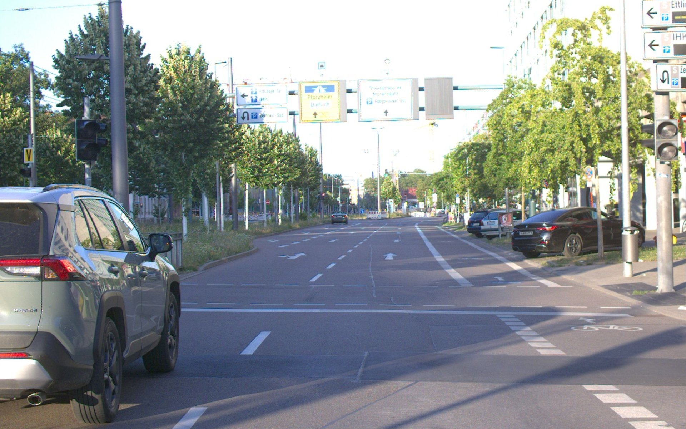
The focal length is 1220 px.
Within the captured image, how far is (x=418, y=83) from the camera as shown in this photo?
55.6 metres

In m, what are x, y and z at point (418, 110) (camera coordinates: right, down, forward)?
(3.52, -4.51, 55.65)

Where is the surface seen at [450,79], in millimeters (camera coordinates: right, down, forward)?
(4973, -5870, 55610)

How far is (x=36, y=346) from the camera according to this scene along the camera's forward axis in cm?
727

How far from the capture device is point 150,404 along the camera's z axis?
9447mm

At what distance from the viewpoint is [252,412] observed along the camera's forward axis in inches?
357

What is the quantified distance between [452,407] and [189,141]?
34.6 metres

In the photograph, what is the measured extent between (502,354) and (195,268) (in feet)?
59.1

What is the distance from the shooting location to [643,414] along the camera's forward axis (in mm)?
8749

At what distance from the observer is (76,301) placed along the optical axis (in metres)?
7.56

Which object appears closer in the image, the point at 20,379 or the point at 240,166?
the point at 20,379

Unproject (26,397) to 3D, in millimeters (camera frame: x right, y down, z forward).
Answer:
(-1874, 1106, 7300)

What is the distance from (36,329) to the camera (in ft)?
23.9

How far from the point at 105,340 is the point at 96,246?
2.39 feet

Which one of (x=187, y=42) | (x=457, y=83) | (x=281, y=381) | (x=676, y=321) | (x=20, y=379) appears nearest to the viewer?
(x=20, y=379)

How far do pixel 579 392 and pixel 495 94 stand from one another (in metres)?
46.4

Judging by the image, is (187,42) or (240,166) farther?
(240,166)

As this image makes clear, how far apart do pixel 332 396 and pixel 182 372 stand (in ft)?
7.00

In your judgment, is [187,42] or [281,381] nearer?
[281,381]

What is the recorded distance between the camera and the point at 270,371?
11.1 metres

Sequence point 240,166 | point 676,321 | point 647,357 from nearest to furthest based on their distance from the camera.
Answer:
point 647,357, point 676,321, point 240,166

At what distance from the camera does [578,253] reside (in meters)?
35.9

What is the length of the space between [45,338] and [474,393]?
3907 mm
